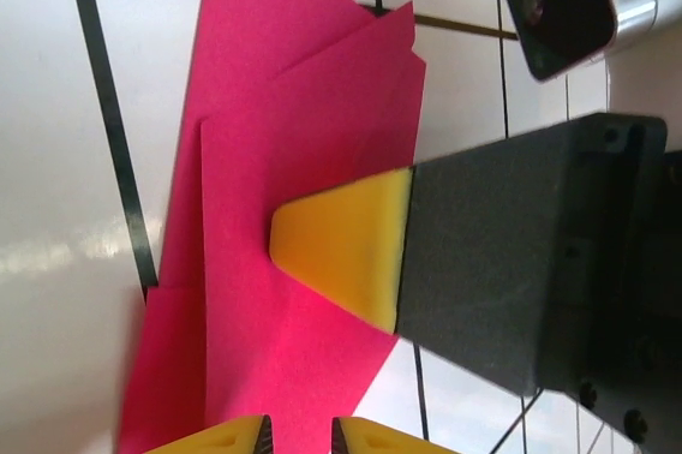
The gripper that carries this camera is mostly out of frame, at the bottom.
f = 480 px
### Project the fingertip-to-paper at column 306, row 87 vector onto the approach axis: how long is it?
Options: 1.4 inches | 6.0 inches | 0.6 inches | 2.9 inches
2.9 inches

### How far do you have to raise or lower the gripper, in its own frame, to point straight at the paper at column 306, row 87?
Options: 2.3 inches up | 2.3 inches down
2.3 inches up

